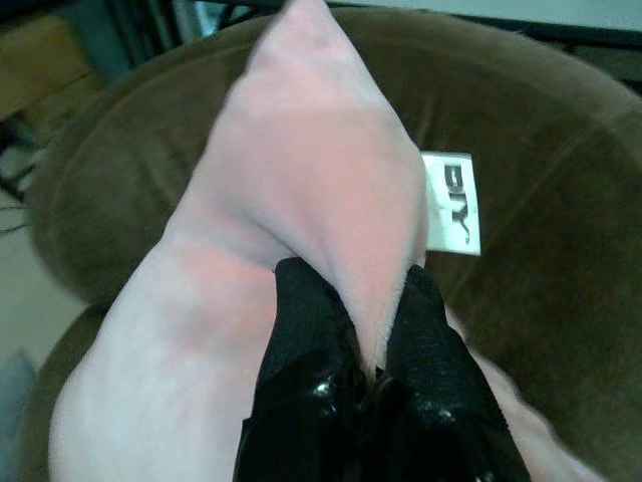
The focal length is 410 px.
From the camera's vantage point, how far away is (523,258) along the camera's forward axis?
0.416 meters

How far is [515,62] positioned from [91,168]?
542 millimetres

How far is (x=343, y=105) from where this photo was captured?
0.338 ft

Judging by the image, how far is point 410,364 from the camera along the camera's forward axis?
0.191 ft

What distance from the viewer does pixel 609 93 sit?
0.411 meters

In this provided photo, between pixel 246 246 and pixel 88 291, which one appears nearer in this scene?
pixel 246 246

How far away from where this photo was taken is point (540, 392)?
0.379m

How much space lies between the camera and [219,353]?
108 millimetres

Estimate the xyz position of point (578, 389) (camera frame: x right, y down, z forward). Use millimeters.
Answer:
(216, 128, 344)

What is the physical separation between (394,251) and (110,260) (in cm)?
61.1

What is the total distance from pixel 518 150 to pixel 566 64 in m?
0.115

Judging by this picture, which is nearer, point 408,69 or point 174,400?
point 174,400

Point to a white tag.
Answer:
(451, 201)

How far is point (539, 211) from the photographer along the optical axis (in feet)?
1.330

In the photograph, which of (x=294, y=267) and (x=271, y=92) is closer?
(x=294, y=267)

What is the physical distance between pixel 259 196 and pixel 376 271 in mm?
43

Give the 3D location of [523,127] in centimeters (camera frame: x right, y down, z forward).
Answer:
(20.8, -11.5, 42.1)

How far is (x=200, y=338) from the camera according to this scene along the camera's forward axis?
113mm
